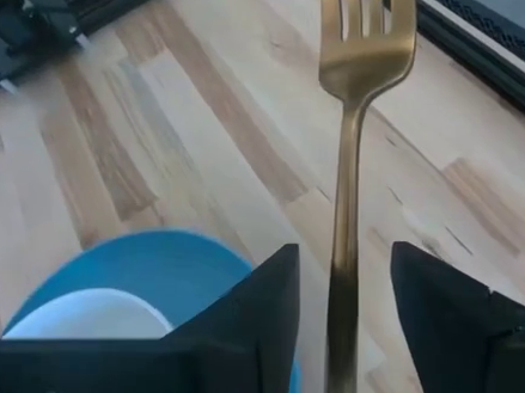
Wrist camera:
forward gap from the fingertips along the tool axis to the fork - 0.01 metres
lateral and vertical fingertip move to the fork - right: 0.00 metres / up: 0.05 metres
